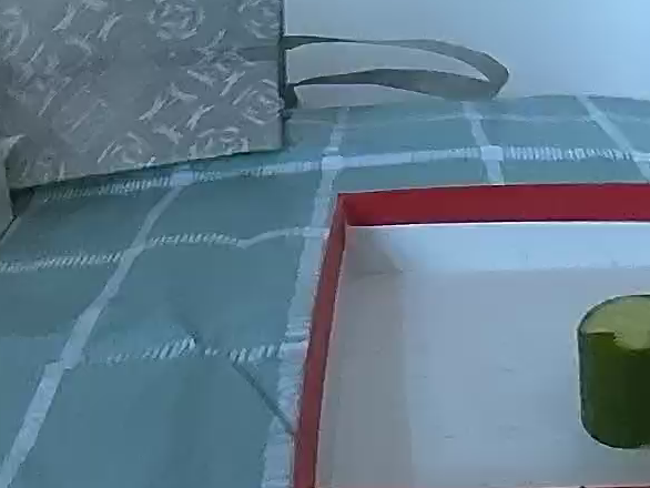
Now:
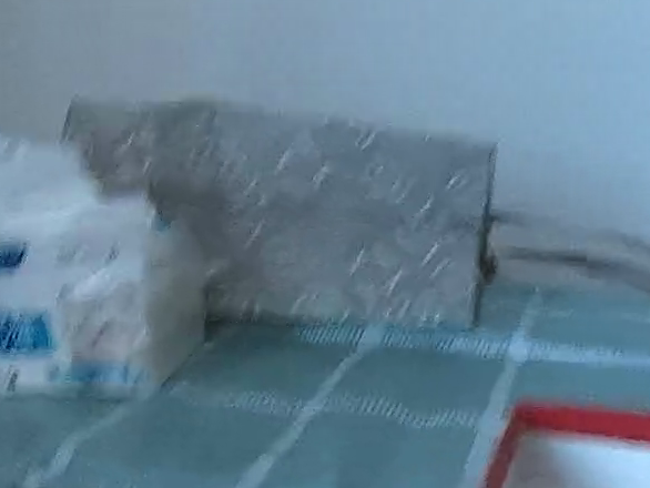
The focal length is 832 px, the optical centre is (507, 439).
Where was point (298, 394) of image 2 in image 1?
[117, 242]
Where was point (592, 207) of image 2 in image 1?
[387, 25]
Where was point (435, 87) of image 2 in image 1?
out of view
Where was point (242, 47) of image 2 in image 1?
out of view
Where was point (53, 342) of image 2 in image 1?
out of view
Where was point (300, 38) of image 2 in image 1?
out of view
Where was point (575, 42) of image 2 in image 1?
out of view
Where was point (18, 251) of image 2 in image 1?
out of view
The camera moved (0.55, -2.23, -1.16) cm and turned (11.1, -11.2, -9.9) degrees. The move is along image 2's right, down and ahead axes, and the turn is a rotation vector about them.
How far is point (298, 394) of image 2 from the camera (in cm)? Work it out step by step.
Match in image 1: (117, 242)
Lens distortion: too large to triangulate
Depth by eye ≈ 41.8 cm
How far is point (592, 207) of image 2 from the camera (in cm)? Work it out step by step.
Match in image 1: (387, 25)
Lens distortion: too large to triangulate
Depth by eye ≈ 77.6 cm
